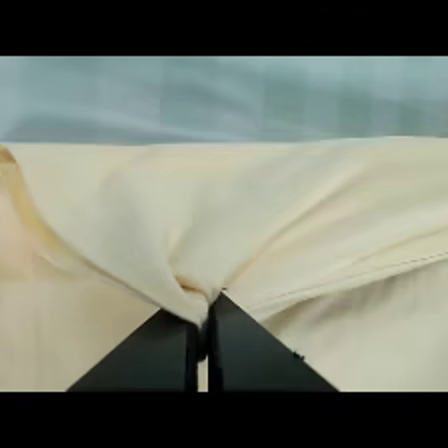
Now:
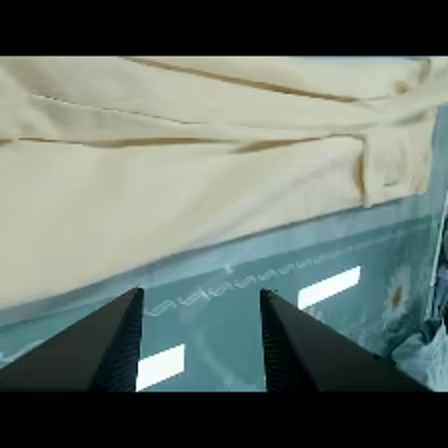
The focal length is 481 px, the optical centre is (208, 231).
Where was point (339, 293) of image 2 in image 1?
out of view
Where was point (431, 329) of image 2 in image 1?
out of view
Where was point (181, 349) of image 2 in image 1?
out of view
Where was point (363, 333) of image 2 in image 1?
out of view
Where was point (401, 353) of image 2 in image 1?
out of view
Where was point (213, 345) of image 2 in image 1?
out of view
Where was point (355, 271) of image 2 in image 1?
out of view
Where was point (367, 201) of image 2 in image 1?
out of view
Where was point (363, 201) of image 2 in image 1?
out of view
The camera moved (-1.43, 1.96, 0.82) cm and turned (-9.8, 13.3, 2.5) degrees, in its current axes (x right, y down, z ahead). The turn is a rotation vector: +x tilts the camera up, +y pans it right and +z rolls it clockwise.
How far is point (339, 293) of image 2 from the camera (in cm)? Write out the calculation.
Same point in image 1: out of view, so can't triangulate
Estimated depth ≈ 59.5 cm
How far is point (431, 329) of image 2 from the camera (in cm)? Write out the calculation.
Same point in image 1: out of view, so can't triangulate
Estimated depth ≈ 86.3 cm
